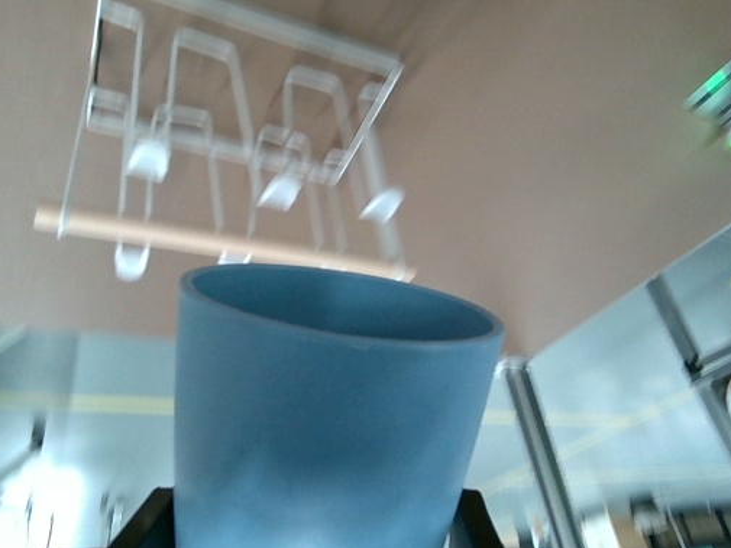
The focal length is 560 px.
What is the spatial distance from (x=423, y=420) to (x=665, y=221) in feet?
2.377

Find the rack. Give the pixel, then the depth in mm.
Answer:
(239, 159), 519 mm

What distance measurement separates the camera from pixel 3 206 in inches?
20.55

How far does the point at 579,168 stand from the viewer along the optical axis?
24.10 inches

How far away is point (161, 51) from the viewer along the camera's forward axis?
1.381ft

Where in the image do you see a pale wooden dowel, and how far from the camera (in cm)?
(225, 239), 35.3 cm

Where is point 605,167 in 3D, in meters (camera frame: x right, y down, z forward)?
(0.260, -0.116, 0.617)

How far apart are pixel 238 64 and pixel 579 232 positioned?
47.3 centimetres

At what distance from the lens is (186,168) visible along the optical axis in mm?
521

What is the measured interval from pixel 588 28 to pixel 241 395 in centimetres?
47.3

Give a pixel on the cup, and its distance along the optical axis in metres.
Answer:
[320, 448], 0.103 metres

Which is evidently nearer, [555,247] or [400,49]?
[400,49]

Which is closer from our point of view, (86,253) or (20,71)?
(20,71)

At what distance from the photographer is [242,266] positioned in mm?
153

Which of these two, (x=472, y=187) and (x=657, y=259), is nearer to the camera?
(x=472, y=187)

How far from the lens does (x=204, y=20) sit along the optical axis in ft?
1.339

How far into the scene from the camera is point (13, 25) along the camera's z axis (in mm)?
387

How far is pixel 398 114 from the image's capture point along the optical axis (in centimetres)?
51.1

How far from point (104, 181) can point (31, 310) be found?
0.254m

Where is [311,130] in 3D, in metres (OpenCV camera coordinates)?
(-0.048, -0.129, 0.510)
